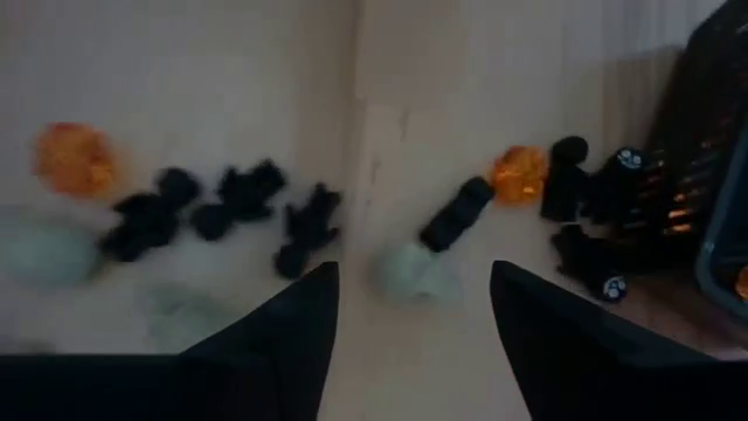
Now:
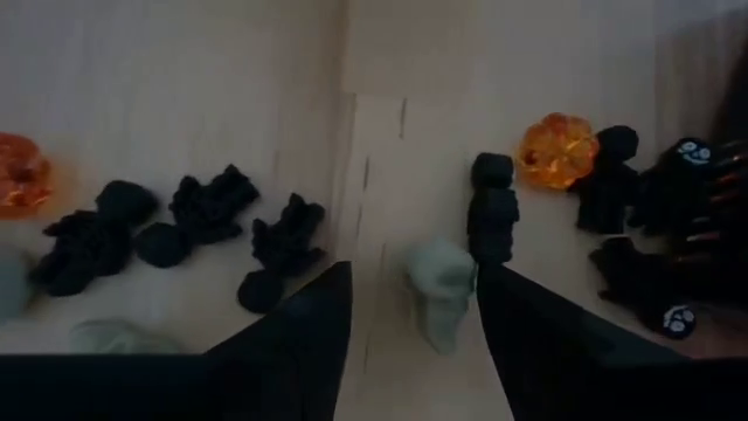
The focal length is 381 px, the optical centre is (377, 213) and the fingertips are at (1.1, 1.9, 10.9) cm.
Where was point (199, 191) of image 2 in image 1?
[241, 179]
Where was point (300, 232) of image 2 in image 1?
[322, 214]
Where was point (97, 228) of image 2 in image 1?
[159, 207]
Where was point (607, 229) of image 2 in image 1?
[563, 218]
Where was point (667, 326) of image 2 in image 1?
[606, 293]
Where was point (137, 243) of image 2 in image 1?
[186, 220]
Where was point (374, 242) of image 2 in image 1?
[380, 225]
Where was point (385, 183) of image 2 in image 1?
[389, 177]
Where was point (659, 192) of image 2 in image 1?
[603, 189]
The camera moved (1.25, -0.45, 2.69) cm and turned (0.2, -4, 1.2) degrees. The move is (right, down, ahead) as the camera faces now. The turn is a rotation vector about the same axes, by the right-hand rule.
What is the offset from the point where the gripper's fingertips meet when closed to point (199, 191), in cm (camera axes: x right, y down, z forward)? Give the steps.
In image 1: (241, 179)
Lens distortion: small
Without the rotation = (241, 179) rotated by (-0.2, 4, -1.2) degrees = (270, 184)
Parallax in x = 270 - 199 = 71 px
Pixels from centre = 270 - 377 = -107 px
Depth = (focal length * move right - pixels from centre * move ahead) / parallax = (381 * 1.25 - (-107) * 2.69) / 71 = (476.25 - (-287.83)) / 71 = 764.08 / 71 = 10.8 cm
Right of the camera = (x - centre x) * depth / focal length = (199 - 377) * 10.8 / 381 = -5.0 cm
Down from the camera = (y - centre y) * depth / focal length = (191 - 213) * 10.8 / 381 = -0.6 cm
Offset = (right, down, depth) - fingertips = (-5.0, -0.6, 10.8) - (1.1, 1.9, 10.9) = (-6.1, -2.5, -0.1) cm
Between the fingers? no
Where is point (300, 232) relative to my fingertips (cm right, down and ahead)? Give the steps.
In image 1: (322, 214)
Lens distortion: small
Without the rotation = (322, 214) rotated by (-0.2, 4, -1.2) degrees = (349, 216)
Parallax in x = 349 - 300 = 49 px
Pixels from centre = 349 - 377 = -28 px
Depth = (focal length * move right - pixels from centre * move ahead) / parallax = (381 * 1.25 - (-28) * 2.69) / 49 = (476.25 - (-75.32)) / 49 = 551.57 / 49 = 11.3 cm
Right of the camera = (x - centre x) * depth / focal length = (300 - 377) * 11.3 / 381 = -2.3 cm
Down from the camera = (y - centre y) * depth / focal length = (232 - 213) * 11.3 / 381 = 0.6 cm
Offset = (right, down, depth) - fingertips = (-2.3, 0.6, 11.3) - (1.1, 1.9, 10.9) = (-3.4, -1.3, 0.4) cm
Between the fingers? maybe
